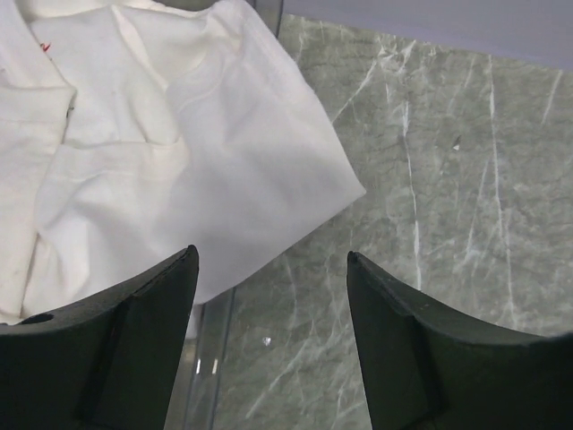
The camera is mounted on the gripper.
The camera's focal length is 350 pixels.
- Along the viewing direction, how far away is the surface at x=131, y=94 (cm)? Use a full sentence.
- The z-distance from the camera to the surface at x=131, y=94 is 23 centimetres.
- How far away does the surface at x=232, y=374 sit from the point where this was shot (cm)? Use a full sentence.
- In camera coordinates, the surface at x=232, y=374 has a depth of 29 centimetres.
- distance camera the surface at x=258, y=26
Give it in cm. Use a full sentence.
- The distance between the lens and the surface at x=258, y=26 is 19 centimetres.
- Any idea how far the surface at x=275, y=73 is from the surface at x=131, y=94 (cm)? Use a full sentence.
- The 3D distance between the surface at x=275, y=73 and the surface at x=131, y=94 comes to 11 centimetres.
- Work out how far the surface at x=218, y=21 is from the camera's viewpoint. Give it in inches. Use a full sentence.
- The camera is separated from the surface at x=218, y=21 by 8 inches.
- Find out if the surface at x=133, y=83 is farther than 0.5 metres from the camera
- No.
